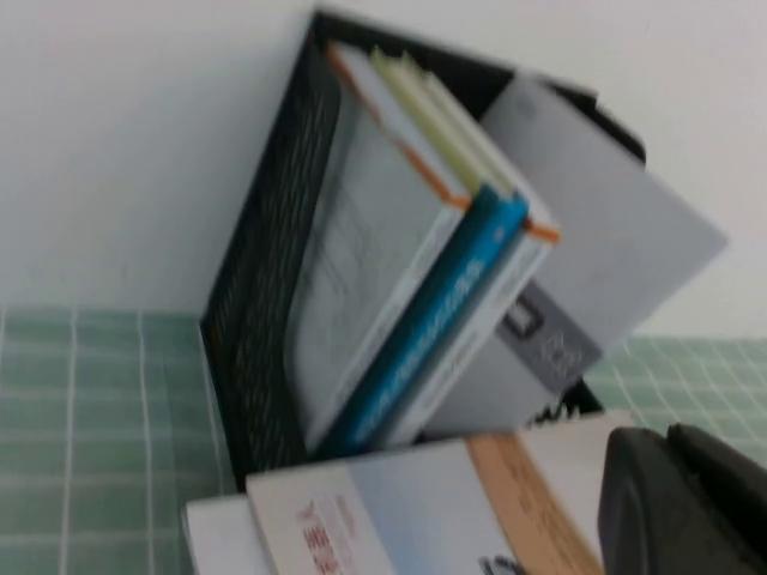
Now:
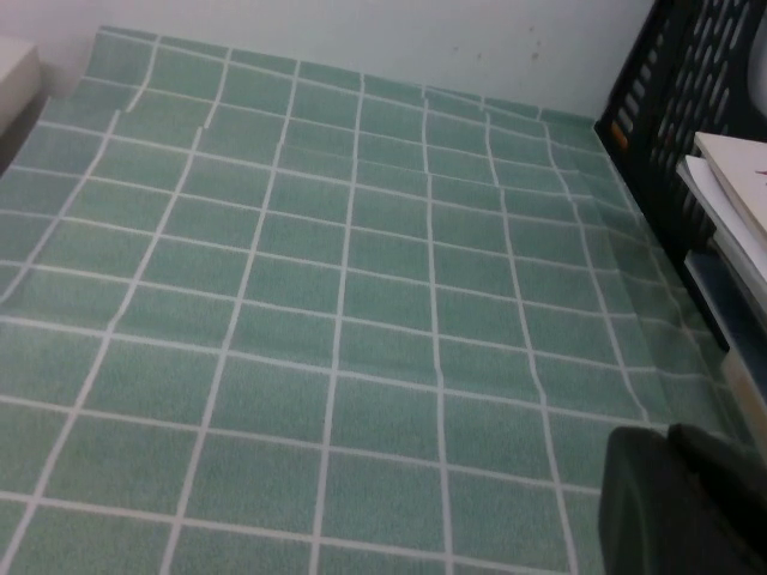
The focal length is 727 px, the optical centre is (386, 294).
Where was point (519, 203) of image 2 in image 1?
[93, 459]
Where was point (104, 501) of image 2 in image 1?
out of view
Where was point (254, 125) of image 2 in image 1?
out of view
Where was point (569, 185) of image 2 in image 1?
[151, 417]
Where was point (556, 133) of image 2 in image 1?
[153, 342]
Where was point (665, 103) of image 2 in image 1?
[239, 336]
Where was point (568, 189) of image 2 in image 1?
[148, 425]
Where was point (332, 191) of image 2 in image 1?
out of view
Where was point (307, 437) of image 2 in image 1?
out of view
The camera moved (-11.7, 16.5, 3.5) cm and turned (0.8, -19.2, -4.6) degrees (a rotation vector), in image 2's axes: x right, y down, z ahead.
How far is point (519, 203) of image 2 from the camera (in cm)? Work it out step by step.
In image 1: (93, 459)
Lens distortion: small
Without the rotation = (93, 459) rotated by (-0.8, 19.2, 4.6) degrees = (339, 444)
Parallax in y = 444 - 203 = 241 px
Pixels from centre = 444 - 294 = 150 px
Depth = (focal length * move down - pixels from centre * move ahead) / parallax = (727 * 16.5 - 150 * 3.5) / 241 = (11995.5 - 525) / 241 = 11470.5 / 241 = 47.6 cm
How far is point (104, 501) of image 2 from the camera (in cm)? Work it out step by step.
In image 1: out of view, so can't triangulate
Depth ≈ 24.8 cm
